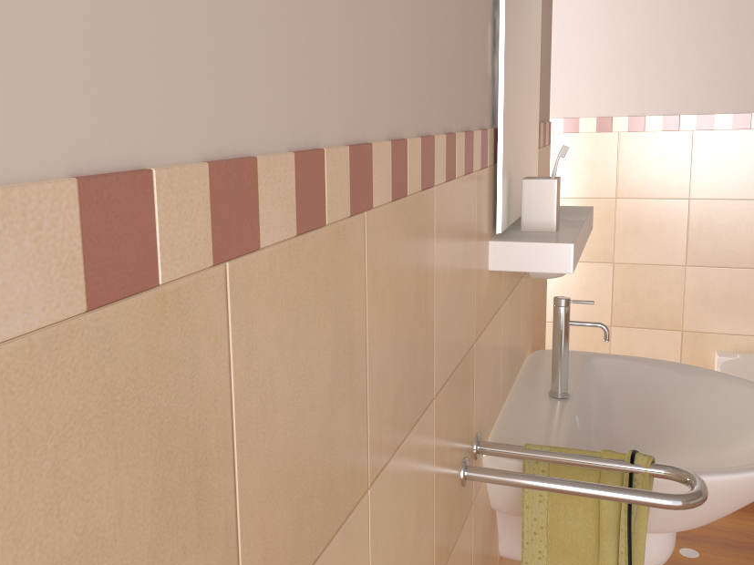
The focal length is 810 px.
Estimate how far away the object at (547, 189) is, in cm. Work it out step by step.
Endpoints: (563, 145), (553, 232)
Actual span ≈ 15.4 cm
Span in pixels = sqrt((563 - 553)^2 + (232 - 145)^2) = 88 px
Distance = focal length * actual span / span in pixels = 810 * 15.4 / 88 = 141.8 cm
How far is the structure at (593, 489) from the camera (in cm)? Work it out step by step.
Endpoints: (465, 460), (708, 489)
Actual span ≈ 36.0 cm
Span in pixels = sqrt((708 - 465)^2 + (489 - 460)^2) = 245 px
Distance = focal length * actual span / span in pixels = 810 * 36.0 / 245 = 119.0 cm
